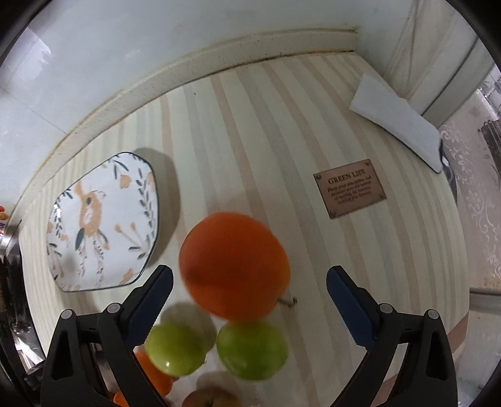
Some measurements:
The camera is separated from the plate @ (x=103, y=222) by 8.0 in.
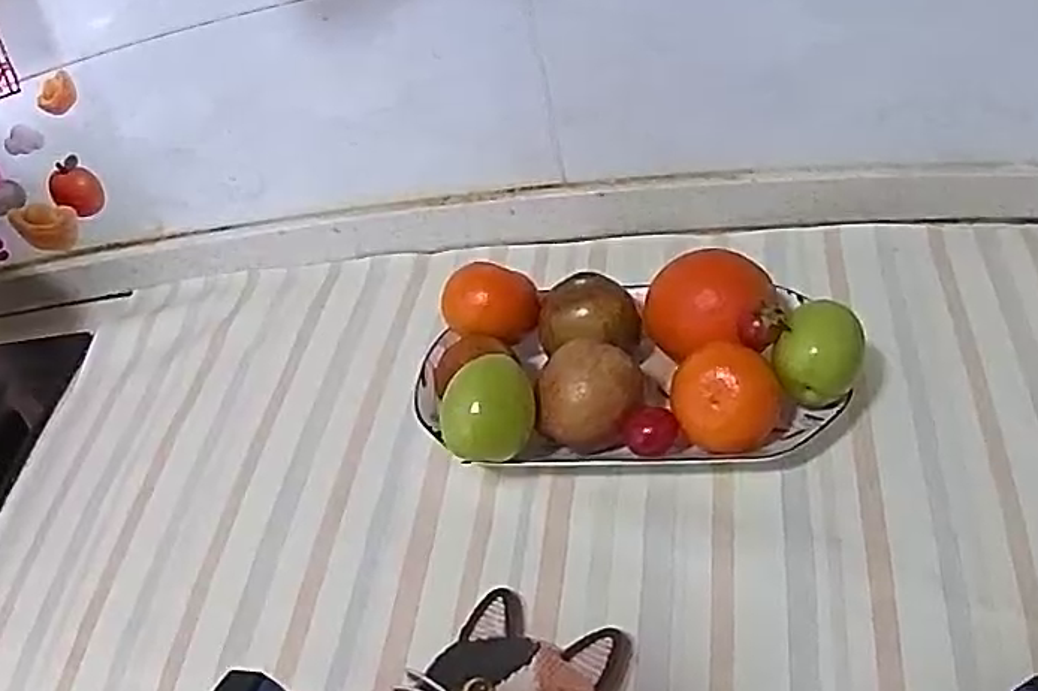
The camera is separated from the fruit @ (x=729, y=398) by 20.2 in.
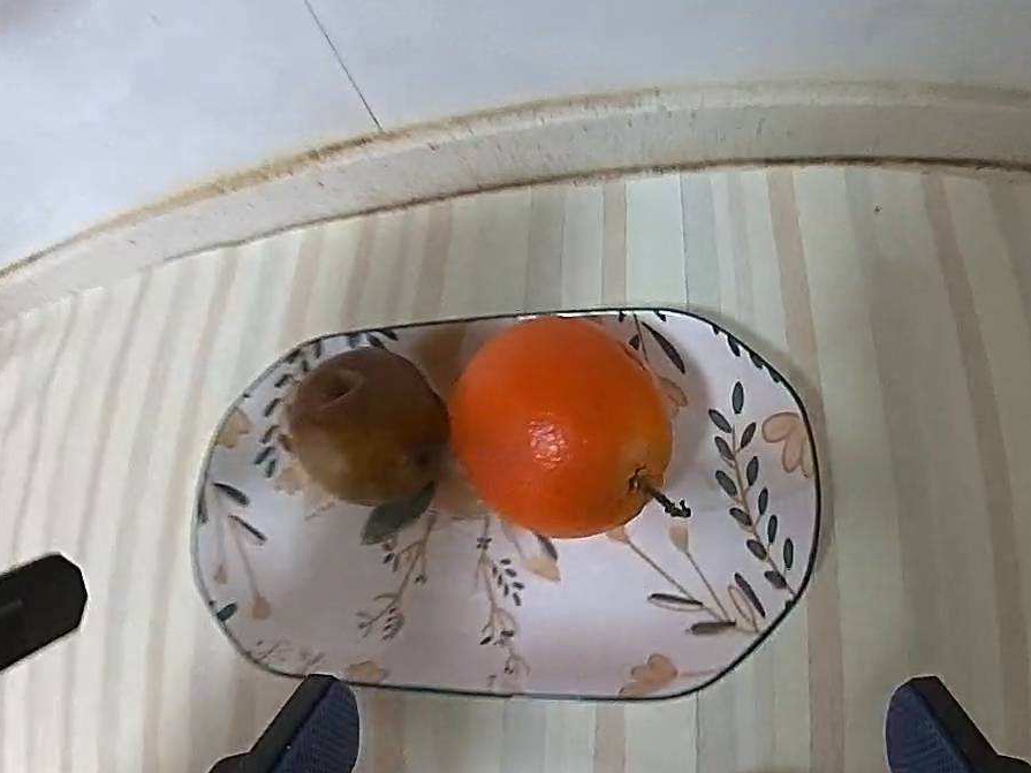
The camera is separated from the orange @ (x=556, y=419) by 9.1 in.
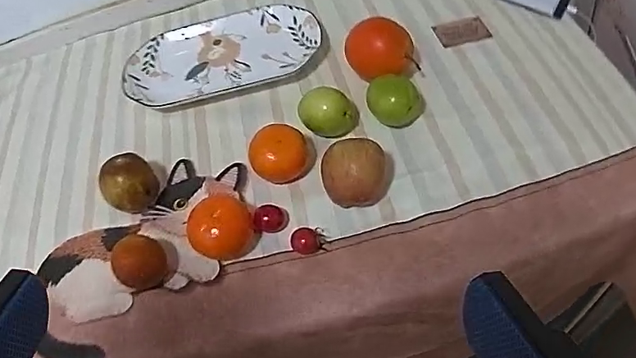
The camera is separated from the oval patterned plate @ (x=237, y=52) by 27.6 in.
